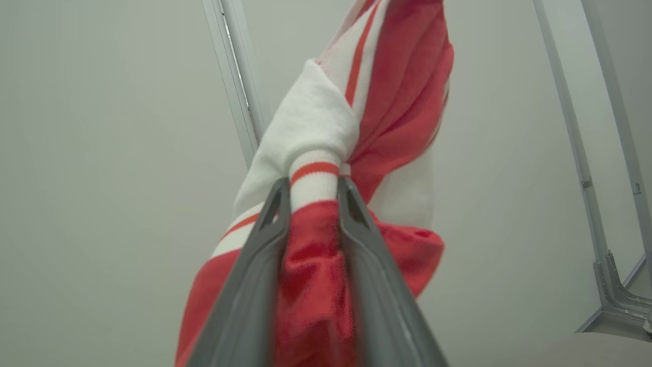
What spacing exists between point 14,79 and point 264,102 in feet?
1.167

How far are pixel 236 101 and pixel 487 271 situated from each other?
722mm

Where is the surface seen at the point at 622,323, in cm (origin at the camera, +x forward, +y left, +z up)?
(90.8, -95.0, -45.1)

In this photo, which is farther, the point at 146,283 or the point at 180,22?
the point at 180,22

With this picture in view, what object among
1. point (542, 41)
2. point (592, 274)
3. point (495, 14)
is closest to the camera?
point (495, 14)

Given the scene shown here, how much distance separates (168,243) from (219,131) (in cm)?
19.6

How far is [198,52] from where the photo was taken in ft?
1.551

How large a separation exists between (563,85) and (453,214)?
0.640m

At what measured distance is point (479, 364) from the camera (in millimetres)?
722

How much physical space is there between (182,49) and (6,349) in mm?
488

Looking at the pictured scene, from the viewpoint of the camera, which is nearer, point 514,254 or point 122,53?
point 122,53

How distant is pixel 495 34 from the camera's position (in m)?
0.778

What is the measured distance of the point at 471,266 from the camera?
72.1 cm

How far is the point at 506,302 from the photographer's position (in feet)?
2.539

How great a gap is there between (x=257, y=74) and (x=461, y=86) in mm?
520

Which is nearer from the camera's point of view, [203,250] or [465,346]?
[203,250]

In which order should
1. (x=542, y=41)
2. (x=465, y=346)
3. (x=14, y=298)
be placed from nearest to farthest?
(x=14, y=298)
(x=465, y=346)
(x=542, y=41)

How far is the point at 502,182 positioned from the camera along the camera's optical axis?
784mm

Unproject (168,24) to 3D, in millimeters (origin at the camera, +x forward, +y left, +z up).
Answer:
(453, 263, 264)

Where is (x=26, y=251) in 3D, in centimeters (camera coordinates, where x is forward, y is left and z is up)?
(36.4, 39.9, -9.2)

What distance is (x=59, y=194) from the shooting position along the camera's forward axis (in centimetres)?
38.4

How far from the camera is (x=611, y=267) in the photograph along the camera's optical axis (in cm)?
97.6

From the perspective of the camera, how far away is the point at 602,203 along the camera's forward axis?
100.3cm
